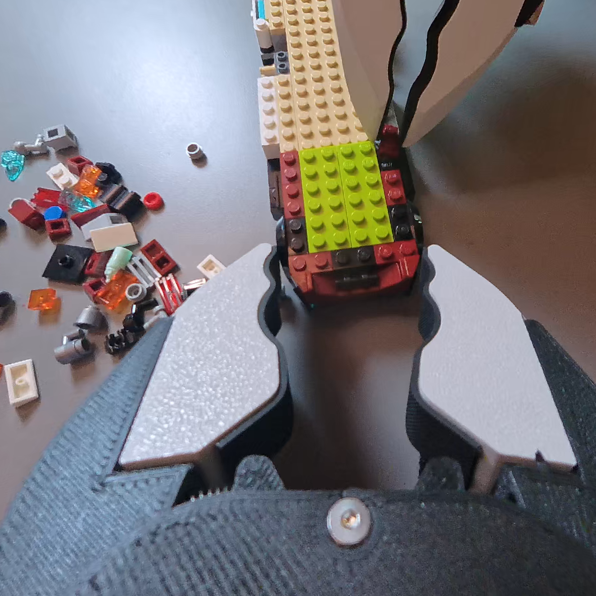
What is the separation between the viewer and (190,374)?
8.1cm

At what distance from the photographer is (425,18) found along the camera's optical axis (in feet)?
0.63

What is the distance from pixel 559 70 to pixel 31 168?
0.914ft

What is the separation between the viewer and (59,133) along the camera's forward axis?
0.629 feet

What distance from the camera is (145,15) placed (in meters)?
0.22

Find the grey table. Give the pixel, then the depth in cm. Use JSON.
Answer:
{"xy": [130, 5], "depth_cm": 22.8}

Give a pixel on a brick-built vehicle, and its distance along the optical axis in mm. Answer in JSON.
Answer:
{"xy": [345, 201], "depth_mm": 141}

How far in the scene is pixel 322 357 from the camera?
0.15 meters

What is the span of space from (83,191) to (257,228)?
86 mm

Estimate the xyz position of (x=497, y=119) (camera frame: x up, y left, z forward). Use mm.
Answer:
(92, -102, 166)

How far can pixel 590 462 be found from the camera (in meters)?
0.06

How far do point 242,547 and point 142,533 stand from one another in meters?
0.01

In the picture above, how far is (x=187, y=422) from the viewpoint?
2.84 inches

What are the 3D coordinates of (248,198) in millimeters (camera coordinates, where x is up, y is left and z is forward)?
(48, 22, 175)

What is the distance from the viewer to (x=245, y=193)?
0.577ft

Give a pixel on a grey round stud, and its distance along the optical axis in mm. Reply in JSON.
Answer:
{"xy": [196, 150], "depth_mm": 181}

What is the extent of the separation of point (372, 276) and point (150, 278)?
0.10 metres
